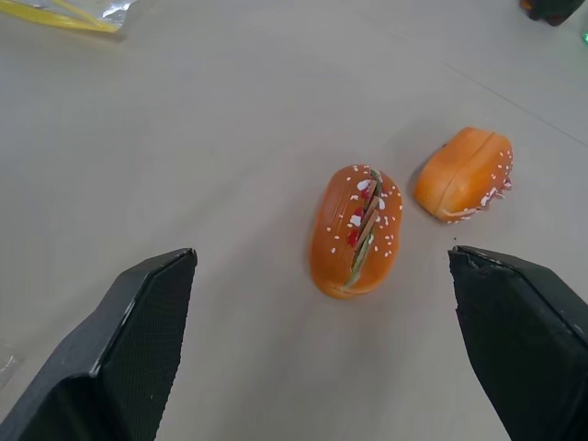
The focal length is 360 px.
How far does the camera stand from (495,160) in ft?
0.751

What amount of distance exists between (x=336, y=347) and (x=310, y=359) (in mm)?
16

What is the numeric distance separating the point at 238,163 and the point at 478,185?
15.1 cm

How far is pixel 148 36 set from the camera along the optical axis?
284 millimetres

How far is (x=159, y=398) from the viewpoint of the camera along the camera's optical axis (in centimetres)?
7.3

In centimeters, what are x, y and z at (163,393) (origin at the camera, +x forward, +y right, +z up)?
(7.5, -2.6, -3.6)

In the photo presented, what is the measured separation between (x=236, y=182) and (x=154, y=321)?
162mm

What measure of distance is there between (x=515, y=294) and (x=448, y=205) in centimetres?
16.6

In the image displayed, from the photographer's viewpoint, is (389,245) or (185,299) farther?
(389,245)

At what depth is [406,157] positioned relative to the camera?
0.274 metres

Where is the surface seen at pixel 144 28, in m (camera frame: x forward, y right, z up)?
(0.288, -0.117, 0.155)

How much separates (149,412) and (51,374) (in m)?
0.020

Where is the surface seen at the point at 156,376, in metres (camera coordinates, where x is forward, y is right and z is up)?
(0.072, -0.027, -0.031)

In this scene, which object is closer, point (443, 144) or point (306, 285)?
point (306, 285)

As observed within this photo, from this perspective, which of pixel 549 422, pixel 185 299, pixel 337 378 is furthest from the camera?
pixel 337 378

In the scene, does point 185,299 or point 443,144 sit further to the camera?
point 443,144

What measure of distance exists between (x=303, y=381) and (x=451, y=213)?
0.455 ft

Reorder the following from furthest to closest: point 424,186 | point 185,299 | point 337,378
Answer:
point 424,186 > point 337,378 > point 185,299

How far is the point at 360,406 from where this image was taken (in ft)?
0.520

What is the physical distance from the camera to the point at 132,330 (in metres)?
0.063

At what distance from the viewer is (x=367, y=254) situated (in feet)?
0.603

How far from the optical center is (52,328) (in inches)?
6.23

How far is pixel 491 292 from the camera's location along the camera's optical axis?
0.078 metres
